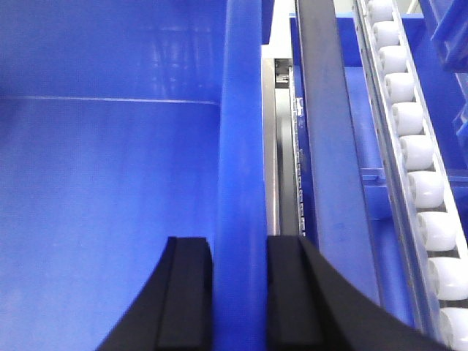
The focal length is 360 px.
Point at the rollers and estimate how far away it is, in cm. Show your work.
Pixel: (409, 151)
Opposite edges: (415, 135), (419, 169)
Span in the image = √((419 - 415)² + (169 - 135)²) = 34 px
Physical span ≈ 3.0 cm
Depth = focal length × physical span / span in the image = 360 × 3.0 / 34 = 31.8 cm
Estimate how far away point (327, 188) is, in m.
0.270
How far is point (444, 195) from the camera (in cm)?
28.9
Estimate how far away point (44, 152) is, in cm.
29.2
